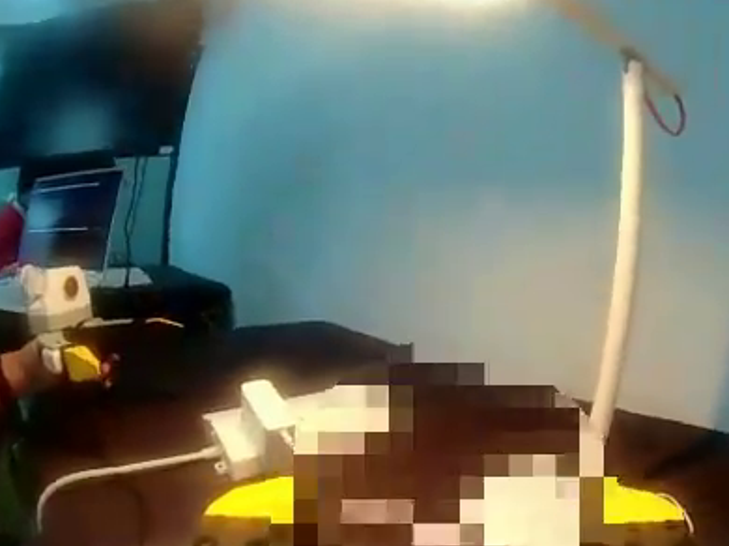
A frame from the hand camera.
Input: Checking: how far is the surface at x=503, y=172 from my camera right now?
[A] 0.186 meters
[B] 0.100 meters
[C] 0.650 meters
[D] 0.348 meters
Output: C
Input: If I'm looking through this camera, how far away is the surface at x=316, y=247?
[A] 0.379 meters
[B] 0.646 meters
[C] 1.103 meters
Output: C
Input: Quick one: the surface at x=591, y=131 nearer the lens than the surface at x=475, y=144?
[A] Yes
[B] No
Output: A
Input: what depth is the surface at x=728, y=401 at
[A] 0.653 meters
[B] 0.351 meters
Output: B
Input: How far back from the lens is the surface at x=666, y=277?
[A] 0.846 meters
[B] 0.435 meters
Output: B
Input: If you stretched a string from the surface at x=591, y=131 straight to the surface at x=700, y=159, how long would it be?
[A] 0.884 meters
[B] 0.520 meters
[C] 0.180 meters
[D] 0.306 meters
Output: C
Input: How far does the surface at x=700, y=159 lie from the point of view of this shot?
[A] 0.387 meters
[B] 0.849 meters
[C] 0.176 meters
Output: A
